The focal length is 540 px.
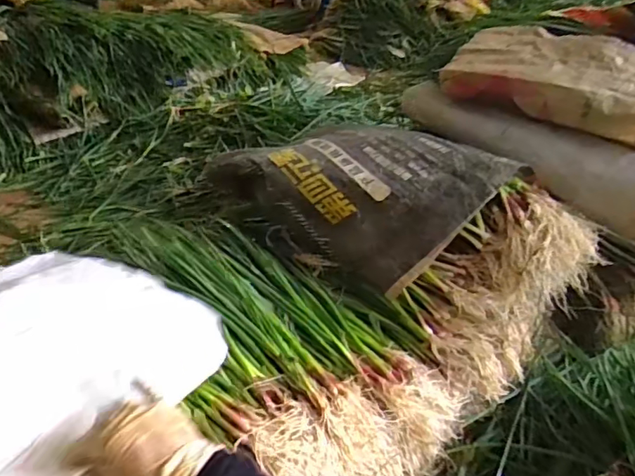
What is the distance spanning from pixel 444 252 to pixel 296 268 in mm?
270

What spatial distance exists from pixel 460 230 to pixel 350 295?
0.226 m

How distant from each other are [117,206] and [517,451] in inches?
52.03

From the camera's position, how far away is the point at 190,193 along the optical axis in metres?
1.706

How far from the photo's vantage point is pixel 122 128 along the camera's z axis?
6.699ft

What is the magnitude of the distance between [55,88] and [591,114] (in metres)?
1.654

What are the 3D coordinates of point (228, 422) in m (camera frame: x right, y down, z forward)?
(-0.110, 0.227, 0.662)

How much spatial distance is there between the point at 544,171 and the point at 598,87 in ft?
0.580

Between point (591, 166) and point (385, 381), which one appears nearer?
point (385, 381)

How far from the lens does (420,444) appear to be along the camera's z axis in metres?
0.828

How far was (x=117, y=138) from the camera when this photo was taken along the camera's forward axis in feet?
6.614

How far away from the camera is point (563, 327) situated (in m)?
1.011

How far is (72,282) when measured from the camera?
76.5cm

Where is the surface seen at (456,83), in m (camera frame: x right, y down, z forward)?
(0.290, -0.323, 1.142)

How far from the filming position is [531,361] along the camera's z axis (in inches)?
37.48

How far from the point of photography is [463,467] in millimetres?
861

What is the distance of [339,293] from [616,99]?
61.1 cm

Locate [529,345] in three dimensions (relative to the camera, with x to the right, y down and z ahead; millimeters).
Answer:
(373, 190, 961)

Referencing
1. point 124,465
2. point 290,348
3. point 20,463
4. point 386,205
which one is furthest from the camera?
point 386,205

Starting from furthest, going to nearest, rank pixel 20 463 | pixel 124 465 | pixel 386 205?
pixel 386 205 → pixel 20 463 → pixel 124 465

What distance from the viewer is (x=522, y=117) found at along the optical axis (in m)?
1.090

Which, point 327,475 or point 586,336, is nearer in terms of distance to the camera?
point 327,475

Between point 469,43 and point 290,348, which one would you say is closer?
point 290,348
